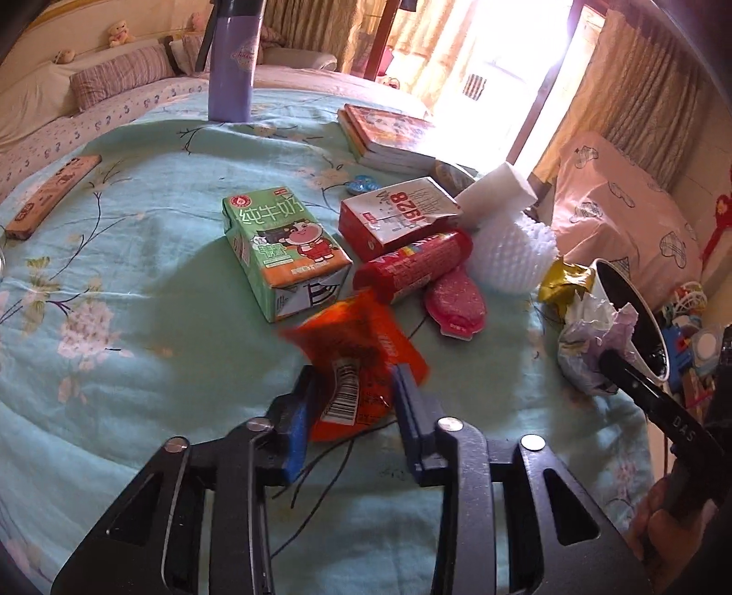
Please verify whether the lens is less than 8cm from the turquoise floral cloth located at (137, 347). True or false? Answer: false
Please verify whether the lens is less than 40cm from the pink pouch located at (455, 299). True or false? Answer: true
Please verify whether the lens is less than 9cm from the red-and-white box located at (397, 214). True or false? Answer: false
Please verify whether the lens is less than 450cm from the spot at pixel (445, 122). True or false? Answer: true
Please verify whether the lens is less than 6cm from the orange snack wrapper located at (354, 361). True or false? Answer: false
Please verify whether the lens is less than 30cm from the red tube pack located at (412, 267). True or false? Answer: true
